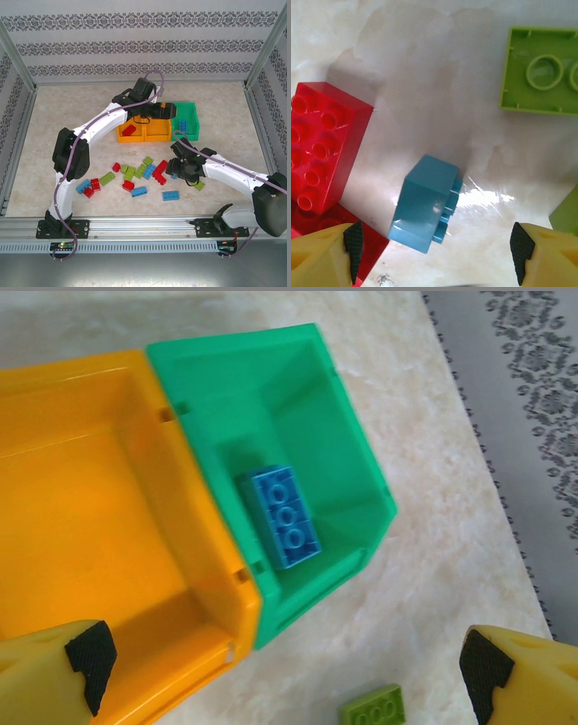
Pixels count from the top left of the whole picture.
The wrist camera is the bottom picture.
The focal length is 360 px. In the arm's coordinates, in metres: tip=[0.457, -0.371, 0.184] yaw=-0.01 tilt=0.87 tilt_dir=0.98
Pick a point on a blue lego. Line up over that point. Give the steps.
Blue lego: pixel (281, 516)
Where the gripper would land: (146, 614)
Gap right in the image ≈ 0.074 m
Gap up in the image ≈ 0.066 m
Image right, in the arm's axes = (cos(yaw), sin(yaw)) = (cos(-0.01), sin(-0.01)) = (1.000, -0.010)
Image up, in the arm's axes = (-sin(yaw), cos(yaw)) = (0.010, 1.000)
Move = gap right × image right + gap up × image up = 0.074 × (1.000, -0.010) + 0.066 × (0.010, 1.000) = (0.075, 0.065) m
Target = tip + move = (0.457, -0.371) + (0.075, 0.065) = (0.532, -0.306) m
Distance to move = √(0.075² + 0.065²) = 0.099 m
Lined up already (within 0.02 m)? 0.099 ≥ 0.02, so no
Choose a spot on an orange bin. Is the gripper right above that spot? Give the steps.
Orange bin: pixel (82, 518)
Where the gripper would land: (146, 614)
Gap right in the image ≈ -0.043 m
Gap up in the image ≈ 0.057 m
Image right, in the arm's axes = (cos(yaw), sin(yaw)) = (cos(-0.01), sin(-0.01)) = (1.000, -0.010)
Image up, in the arm's axes = (-sin(yaw), cos(yaw)) = (0.010, 1.000)
Move = gap right × image right + gap up × image up = -0.043 × (1.000, -0.010) + 0.057 × (0.010, 1.000) = (-0.042, 0.057) m
Target = tip + move = (0.457, -0.371) + (-0.042, 0.057) = (0.415, -0.314) m
Distance to move = √((-0.042)² + 0.057²) = 0.071 m
Lined up (within 0.02 m)? 0.071 ≥ 0.02, so no
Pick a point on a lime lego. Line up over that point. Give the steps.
Lime lego: pixel (375, 710)
Where the gripper would land: (146, 614)
Gap right in the image ≈ 0.193 m
Gap up in the image ≈ -0.080 m
Image right, in the arm's axes = (cos(yaw), sin(yaw)) = (cos(-0.01), sin(-0.01)) = (1.000, -0.010)
Image up, in the arm's axes = (-sin(yaw), cos(yaw)) = (0.010, 1.000)
Move = gap right × image right + gap up × image up = 0.193 × (1.000, -0.010) + (-0.080) × (0.010, 1.000) = (0.192, -0.082) m
Target = tip + move = (0.457, -0.371) + (0.192, -0.082) = (0.649, -0.453) m
Distance to move = √(0.192² + (-0.082)²) = 0.209 m
Lined up already (within 0.02 m)? 0.209 ≥ 0.02, so no
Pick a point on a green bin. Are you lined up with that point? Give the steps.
Green bin: pixel (343, 445)
Where the gripper would land: (146, 614)
Gap right in the image ≈ 0.108 m
Gap up in the image ≈ 0.117 m
Image right, in the arm's axes = (cos(yaw), sin(yaw)) = (cos(-0.01), sin(-0.01)) = (1.000, -0.010)
Image up, in the arm's axes = (-sin(yaw), cos(yaw)) = (0.010, 1.000)
Move = gap right × image right + gap up × image up = 0.108 × (1.000, -0.010) + 0.117 × (0.010, 1.000) = (0.109, 0.116) m
Target = tip + move = (0.457, -0.371) + (0.109, 0.116) = (0.566, -0.255) m
Distance to move = √(0.109² + 0.116²) = 0.159 m
Lined up (within 0.02 m)? 0.159 ≥ 0.02, so no
